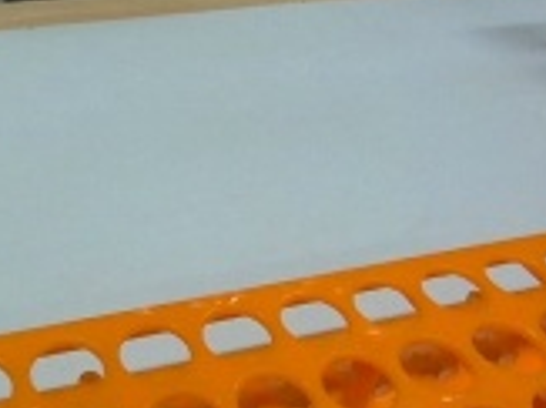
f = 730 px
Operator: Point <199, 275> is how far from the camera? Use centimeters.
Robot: 28.3 centimeters.
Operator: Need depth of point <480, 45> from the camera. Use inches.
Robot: 20.0 inches.
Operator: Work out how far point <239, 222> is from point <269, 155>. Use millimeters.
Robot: 59 millimeters.
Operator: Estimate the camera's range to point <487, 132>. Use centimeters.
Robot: 41.2 centimeters.
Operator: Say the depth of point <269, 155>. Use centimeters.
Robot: 36.3 centimeters.
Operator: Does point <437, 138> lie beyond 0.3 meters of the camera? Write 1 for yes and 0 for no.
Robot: 1
